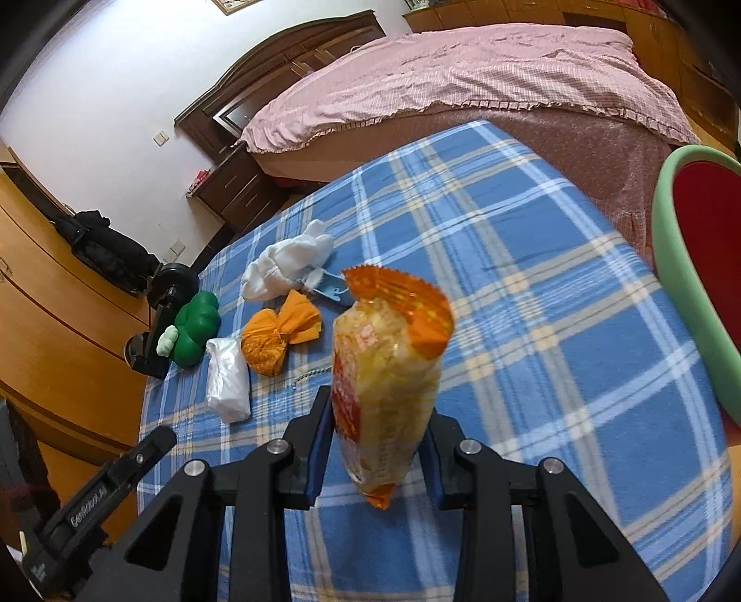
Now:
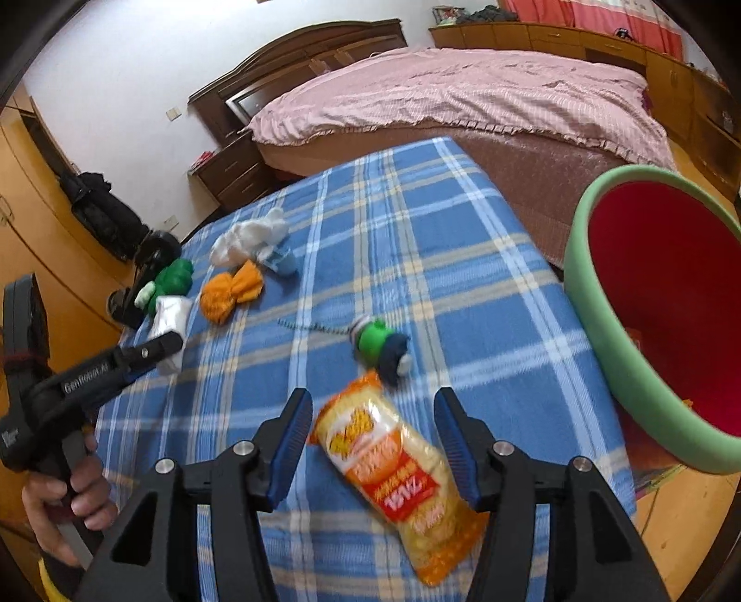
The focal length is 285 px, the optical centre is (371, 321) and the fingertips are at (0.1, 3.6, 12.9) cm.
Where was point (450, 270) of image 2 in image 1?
[558, 283]
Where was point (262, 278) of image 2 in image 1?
[318, 311]
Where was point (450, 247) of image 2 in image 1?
[548, 253]
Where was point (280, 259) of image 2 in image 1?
[340, 286]
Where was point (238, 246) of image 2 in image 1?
[277, 274]
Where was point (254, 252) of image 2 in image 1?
[298, 279]
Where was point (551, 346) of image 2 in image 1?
[672, 361]
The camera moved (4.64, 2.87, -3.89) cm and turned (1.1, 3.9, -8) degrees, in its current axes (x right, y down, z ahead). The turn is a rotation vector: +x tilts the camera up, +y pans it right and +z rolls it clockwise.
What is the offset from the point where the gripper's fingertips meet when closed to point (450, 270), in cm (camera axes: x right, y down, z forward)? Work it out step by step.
In image 1: (558, 283)
Lens distortion: too large to triangulate
Depth: about 18.0 cm
Right of the camera: about 5.2 cm
Down from the camera: about -3.4 cm
Offset = (right, down, depth) - fingertips = (5.2, -3.4, 18.0) - (0.1, 3.6, 12.9) = (5.1, -7.0, 5.1) cm
Between the fingers? no
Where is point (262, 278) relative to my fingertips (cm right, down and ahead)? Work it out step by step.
In image 1: (318, 311)
Lens distortion: too large to triangulate
Depth: about 23.5 cm
Right of the camera: about -9.6 cm
Down from the camera: about -3.8 cm
Offset = (right, down, depth) - fingertips = (-9.6, -3.8, 23.5) - (0.1, 3.6, 12.9) = (-9.7, -7.4, 10.6) cm
Between the fingers? no
